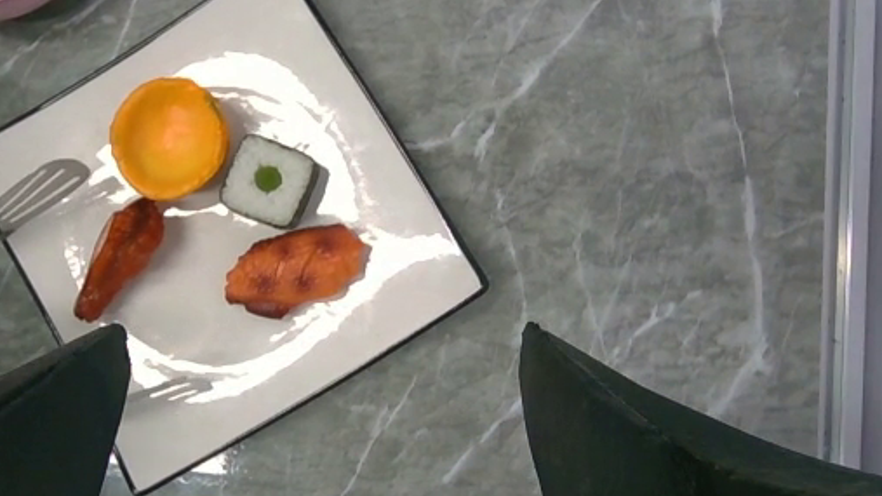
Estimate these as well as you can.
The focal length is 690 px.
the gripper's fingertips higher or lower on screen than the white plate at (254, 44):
lower
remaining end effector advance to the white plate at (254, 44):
24.5 cm
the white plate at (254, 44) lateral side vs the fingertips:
left
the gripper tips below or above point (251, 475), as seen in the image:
above
